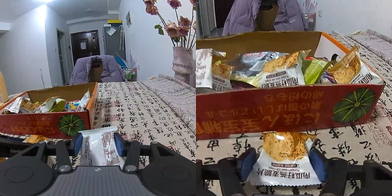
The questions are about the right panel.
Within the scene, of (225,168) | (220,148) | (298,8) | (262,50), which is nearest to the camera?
(225,168)

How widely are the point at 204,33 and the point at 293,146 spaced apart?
3.937 metres

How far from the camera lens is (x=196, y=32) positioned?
256.3 centimetres

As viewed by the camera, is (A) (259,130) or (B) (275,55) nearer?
(A) (259,130)

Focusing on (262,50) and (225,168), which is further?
(262,50)

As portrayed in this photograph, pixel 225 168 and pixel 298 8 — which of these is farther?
pixel 298 8

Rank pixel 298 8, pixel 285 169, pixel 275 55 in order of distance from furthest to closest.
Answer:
pixel 298 8
pixel 275 55
pixel 285 169

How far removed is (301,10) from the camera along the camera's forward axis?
42.15 inches

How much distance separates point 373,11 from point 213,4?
4327 mm

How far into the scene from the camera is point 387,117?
9.07 inches

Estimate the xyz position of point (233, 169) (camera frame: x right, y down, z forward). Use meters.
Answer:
(-0.035, 0.041, 0.079)

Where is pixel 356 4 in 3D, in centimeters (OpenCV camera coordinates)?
(49.7, -74.9, 100.9)

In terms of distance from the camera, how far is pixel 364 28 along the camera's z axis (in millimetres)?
993

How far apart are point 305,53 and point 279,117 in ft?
0.284

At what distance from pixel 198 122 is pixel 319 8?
1.945m

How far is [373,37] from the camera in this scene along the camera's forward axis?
65.5cm

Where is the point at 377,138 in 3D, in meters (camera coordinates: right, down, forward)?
(0.118, 0.053, 0.193)

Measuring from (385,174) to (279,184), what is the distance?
8.7 centimetres

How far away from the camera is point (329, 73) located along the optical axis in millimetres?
246

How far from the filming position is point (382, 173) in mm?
76

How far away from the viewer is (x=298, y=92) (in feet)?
0.491

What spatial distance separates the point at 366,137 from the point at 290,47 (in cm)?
25.4

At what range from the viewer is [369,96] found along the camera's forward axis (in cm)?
17.5
